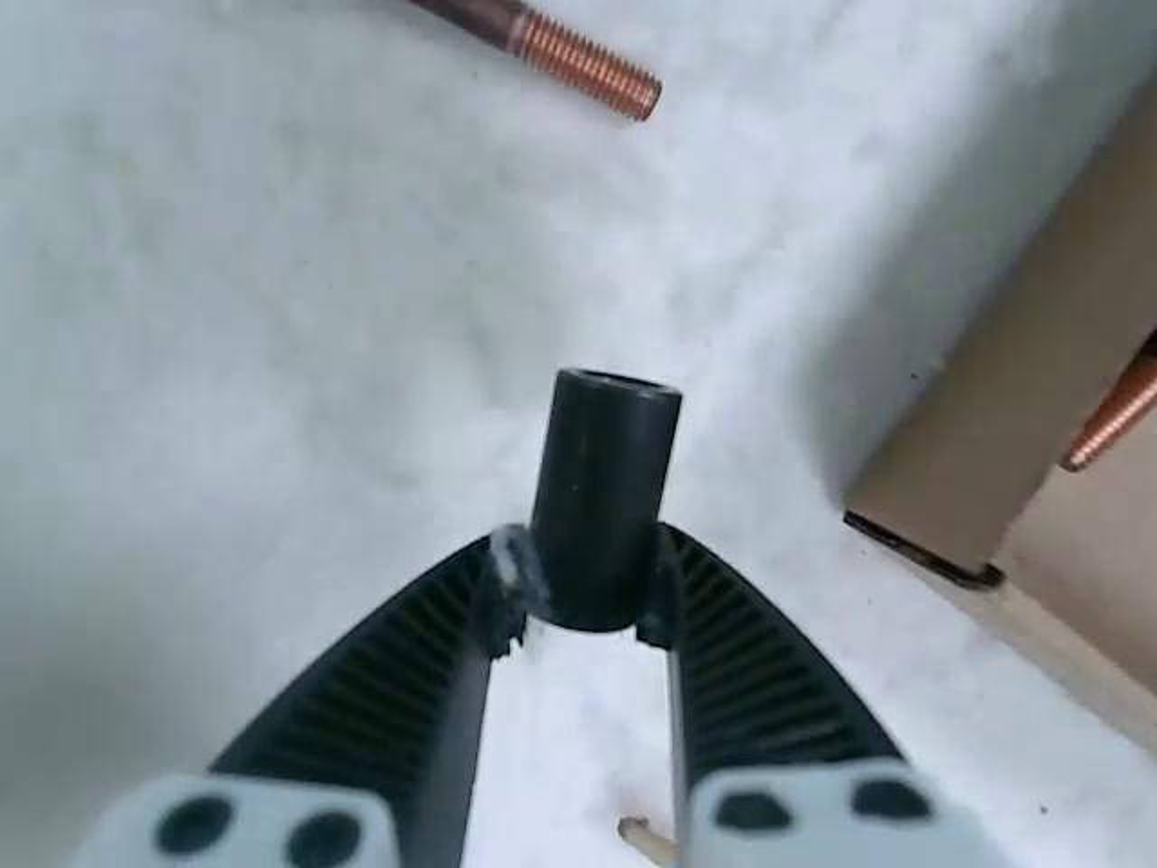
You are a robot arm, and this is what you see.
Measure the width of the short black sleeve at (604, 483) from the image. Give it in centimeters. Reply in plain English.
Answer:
The short black sleeve at (604, 483) has a width of 1.8 centimeters.
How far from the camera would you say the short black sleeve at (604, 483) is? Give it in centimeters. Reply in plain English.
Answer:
The estimated depth of the short black sleeve at (604, 483) from the camera is 11.7 centimeters.
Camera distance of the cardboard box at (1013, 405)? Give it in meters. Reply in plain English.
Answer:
The range from the camera to the cardboard box at (1013, 405) is 0.153 meters.
